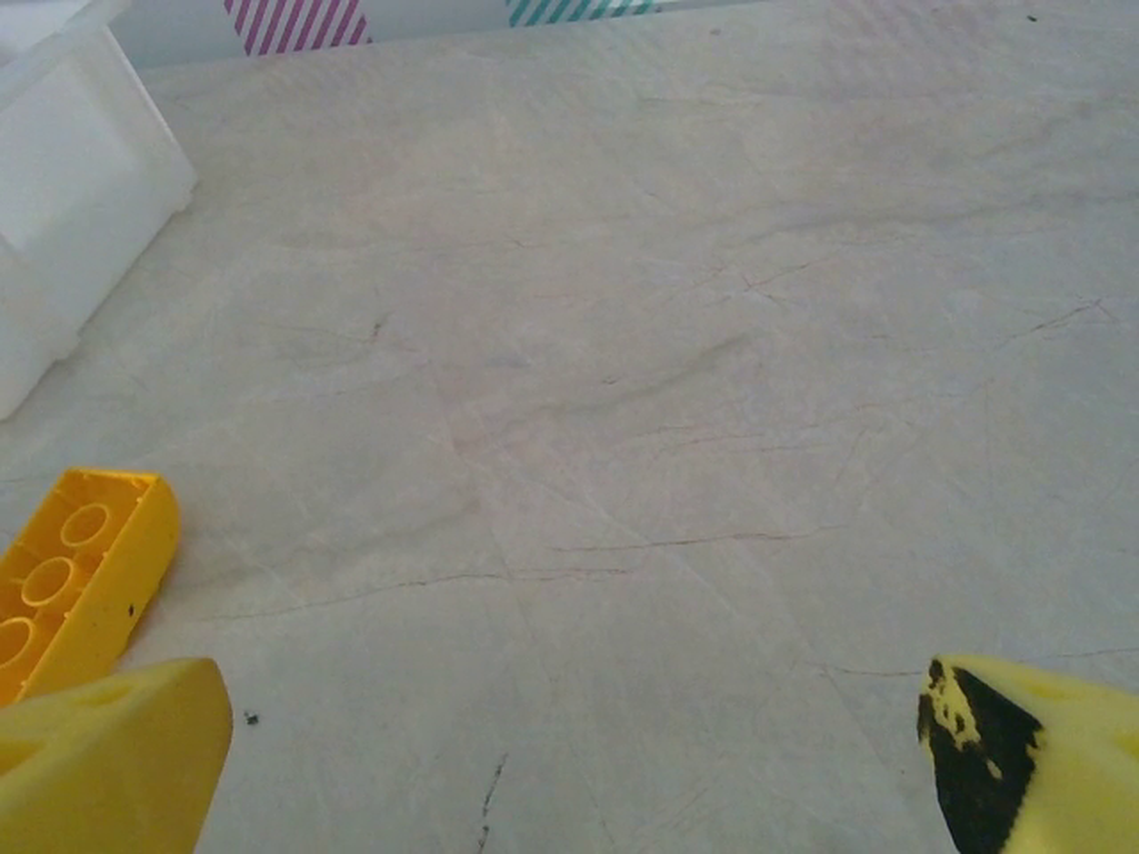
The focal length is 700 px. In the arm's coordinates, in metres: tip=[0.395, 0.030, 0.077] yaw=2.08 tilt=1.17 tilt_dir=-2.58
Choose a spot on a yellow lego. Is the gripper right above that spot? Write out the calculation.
Yellow lego: at (75, 579)
Where the gripper would land: (612, 806)
Error right in the image ≈ -0.129 m
Error up in the image ≈ 0.050 m
Image right, in the arm's axes = (cos(yaw), sin(yaw)) = (cos(2.08), sin(2.08)) = (-0.487, 0.873)
Image up, in the arm's axes = (-sin(yaw), cos(yaw)) = (-0.873, -0.487)
Move = error right × image right + error up × image up = -0.129 × (-0.487, 0.873) + 0.050 × (-0.873, -0.487) = (0.019, -0.137) m
Goal = tip + move = (0.395, 0.030) + (0.019, -0.137) = (0.414, -0.107) m
Length of the move = √(0.019² + (-0.137)²) = 0.138 m
Lined up (within 0.02 m)? 0.138 ≥ 0.02, so no
